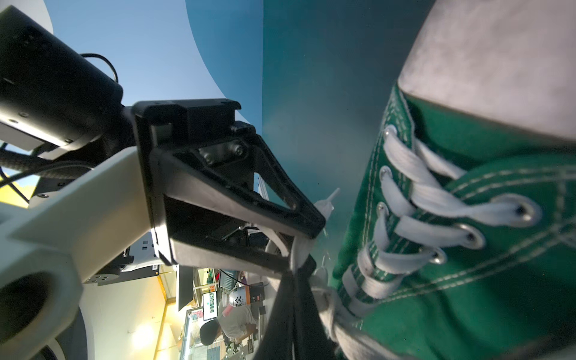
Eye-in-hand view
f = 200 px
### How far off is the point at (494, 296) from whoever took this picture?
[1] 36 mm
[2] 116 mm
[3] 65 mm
[3] 65 mm

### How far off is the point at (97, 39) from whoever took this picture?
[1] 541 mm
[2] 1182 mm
[1] 541 mm

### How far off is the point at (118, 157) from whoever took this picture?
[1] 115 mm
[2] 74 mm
[1] 115 mm

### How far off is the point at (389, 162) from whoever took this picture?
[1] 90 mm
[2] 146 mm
[1] 90 mm

